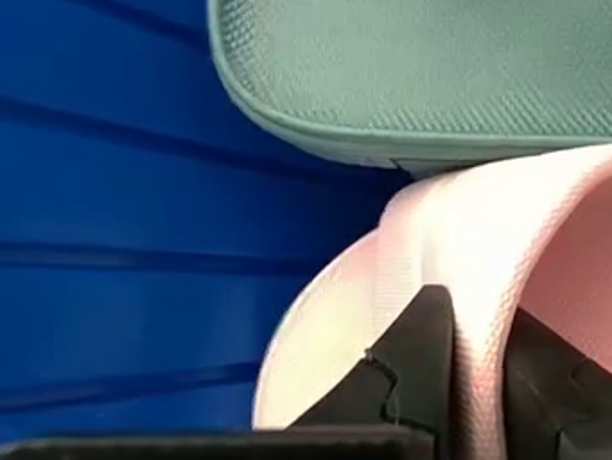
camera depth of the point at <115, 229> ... 15.3 cm
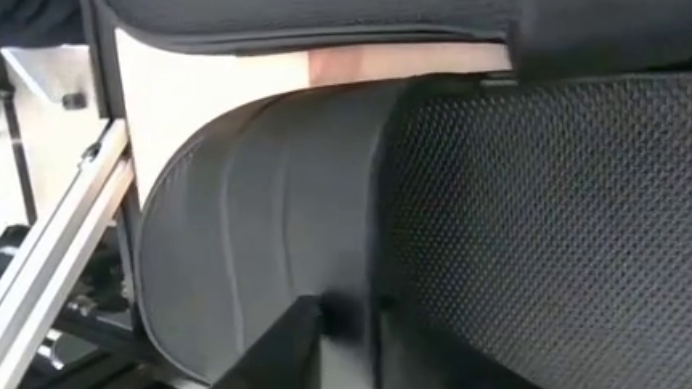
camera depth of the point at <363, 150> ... 10.6 cm
